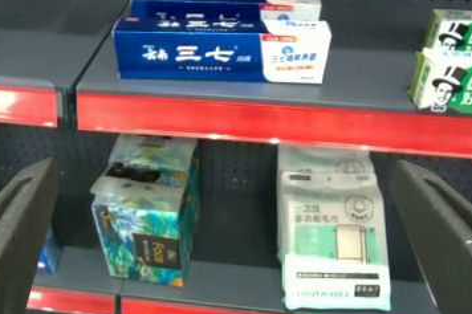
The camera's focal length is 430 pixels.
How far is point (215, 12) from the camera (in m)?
0.522
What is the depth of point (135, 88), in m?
0.469
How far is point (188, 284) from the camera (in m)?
0.750
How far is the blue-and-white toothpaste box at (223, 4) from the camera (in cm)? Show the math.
Real size ≈ 22.5 cm
Edges: (131, 3), (320, 7)
Apparent size = √((320 − 131)² + (7 − 3)²) = 189 px
Distance = focal length × real size / apparent size = 430 × 22.5 / 189 = 51.2 cm
